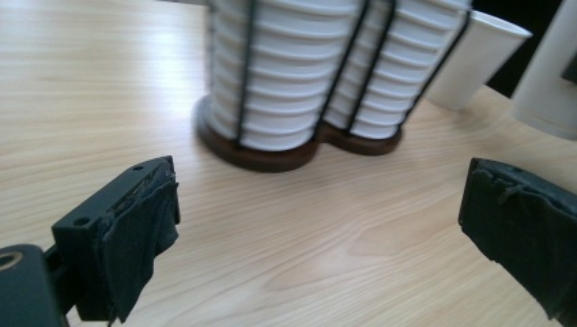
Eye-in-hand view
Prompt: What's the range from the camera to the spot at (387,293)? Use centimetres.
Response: 16.6

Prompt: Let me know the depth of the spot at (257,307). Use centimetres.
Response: 14.4

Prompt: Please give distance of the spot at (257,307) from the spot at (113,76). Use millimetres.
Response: 241

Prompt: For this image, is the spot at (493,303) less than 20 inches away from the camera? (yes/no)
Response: Yes.

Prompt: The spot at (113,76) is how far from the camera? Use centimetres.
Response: 26.7

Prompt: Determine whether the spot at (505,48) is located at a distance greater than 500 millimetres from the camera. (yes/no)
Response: No.

